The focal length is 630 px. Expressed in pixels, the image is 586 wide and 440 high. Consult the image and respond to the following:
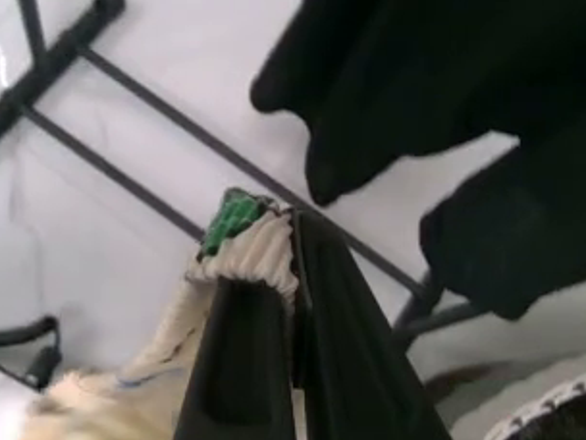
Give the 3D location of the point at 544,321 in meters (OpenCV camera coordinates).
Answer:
(0.420, 0.172, 1.089)

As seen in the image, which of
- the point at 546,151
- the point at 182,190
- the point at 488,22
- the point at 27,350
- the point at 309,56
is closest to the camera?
the point at 546,151

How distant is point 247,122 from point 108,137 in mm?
232

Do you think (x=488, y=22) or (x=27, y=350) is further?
(x=27, y=350)

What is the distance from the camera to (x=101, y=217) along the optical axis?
3.094 feet

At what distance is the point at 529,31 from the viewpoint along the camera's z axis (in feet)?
0.958

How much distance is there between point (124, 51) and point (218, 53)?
0.527ft

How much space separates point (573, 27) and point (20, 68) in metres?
0.913

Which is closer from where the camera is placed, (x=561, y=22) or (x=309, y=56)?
(x=561, y=22)

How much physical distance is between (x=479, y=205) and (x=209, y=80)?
0.822 m

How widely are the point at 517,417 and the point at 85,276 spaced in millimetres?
626

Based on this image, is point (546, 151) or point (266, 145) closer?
point (546, 151)

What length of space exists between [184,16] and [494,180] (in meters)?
0.896

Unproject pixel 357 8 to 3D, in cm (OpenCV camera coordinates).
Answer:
(5.1, -17.0, 52.0)

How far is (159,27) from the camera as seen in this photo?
1065mm

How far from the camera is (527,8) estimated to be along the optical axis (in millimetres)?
293

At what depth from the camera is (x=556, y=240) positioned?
28.0 cm

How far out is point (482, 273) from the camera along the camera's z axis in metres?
0.315

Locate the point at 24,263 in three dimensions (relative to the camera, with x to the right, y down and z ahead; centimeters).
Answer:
(-40.1, 6.4, 89.2)

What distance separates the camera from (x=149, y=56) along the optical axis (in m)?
1.046

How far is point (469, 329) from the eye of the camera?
3.454 feet

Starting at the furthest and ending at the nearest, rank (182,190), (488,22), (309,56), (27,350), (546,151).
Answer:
1. (182,190)
2. (27,350)
3. (309,56)
4. (488,22)
5. (546,151)

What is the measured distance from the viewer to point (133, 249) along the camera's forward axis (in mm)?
942
